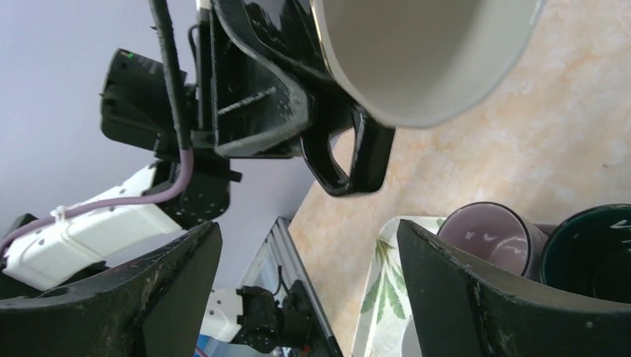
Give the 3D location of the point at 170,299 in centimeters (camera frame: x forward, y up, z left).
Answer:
(9.6, -3.5, 4.2)

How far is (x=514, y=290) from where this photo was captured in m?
0.073

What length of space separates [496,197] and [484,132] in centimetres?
9.1

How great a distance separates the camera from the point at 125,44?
0.579 meters

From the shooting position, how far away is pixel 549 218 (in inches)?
12.96

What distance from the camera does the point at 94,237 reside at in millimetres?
331

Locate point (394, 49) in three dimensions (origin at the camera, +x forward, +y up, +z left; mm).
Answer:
(100, 39, -23)

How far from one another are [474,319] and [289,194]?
29.82 inches

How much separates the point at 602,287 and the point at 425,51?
0.287 m

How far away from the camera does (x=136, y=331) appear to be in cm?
7.8

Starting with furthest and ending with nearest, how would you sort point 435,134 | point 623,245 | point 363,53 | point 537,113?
point 435,134
point 537,113
point 623,245
point 363,53

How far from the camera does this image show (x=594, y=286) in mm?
266

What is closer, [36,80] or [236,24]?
[236,24]

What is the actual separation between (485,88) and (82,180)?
0.751 meters

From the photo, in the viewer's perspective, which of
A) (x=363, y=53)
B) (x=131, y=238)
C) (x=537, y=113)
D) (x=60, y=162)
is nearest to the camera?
(x=363, y=53)

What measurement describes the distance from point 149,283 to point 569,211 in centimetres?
36.9

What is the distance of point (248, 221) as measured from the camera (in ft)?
2.711

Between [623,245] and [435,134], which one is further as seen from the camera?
[435,134]

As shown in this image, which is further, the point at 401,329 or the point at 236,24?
the point at 401,329

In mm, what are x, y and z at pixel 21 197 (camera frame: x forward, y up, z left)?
(628, -36, 554)

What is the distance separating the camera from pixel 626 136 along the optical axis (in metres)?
0.298

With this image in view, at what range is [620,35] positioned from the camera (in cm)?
33.0

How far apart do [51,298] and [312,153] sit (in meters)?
0.104
